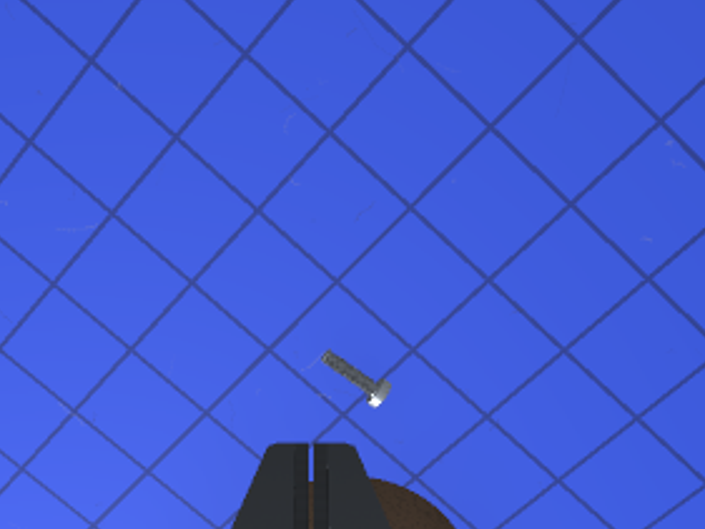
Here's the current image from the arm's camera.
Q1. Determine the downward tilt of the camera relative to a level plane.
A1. 71 degrees

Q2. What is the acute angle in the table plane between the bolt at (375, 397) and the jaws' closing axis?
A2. 35 degrees

